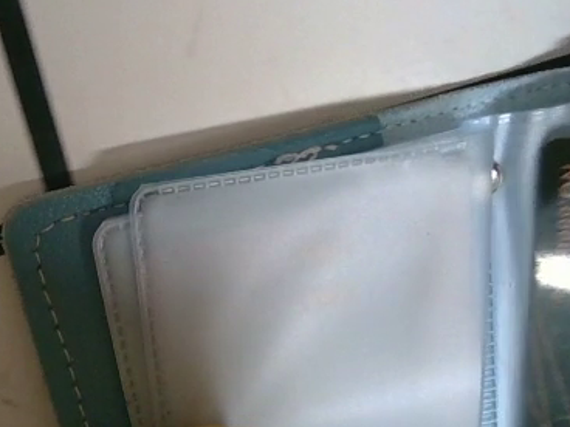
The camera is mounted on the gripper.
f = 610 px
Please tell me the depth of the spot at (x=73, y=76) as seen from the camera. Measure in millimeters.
I'd say 77 mm.
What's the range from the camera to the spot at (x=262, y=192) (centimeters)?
Looks like 8.8 cm.
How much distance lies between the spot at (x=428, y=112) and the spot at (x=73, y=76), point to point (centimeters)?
Just about 5.4 cm.
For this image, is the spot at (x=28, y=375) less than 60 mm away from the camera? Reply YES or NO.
NO
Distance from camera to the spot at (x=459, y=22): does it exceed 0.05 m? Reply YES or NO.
YES
